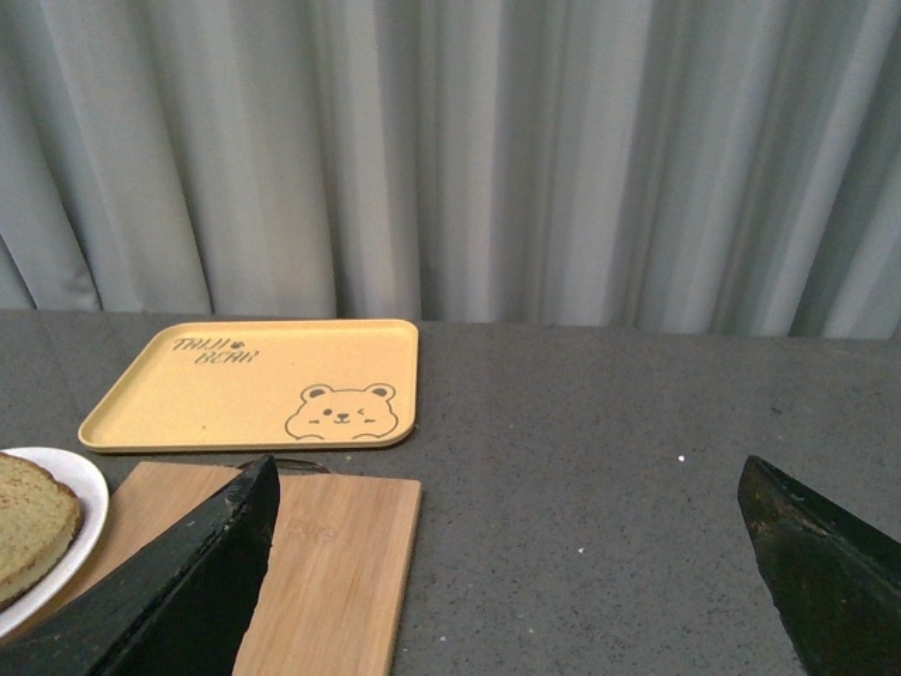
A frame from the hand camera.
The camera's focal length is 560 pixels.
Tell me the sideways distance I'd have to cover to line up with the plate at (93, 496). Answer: From here, 28.6 cm left.
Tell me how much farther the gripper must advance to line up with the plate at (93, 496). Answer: About 23.7 cm, forward only.
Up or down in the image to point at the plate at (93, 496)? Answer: It's down.
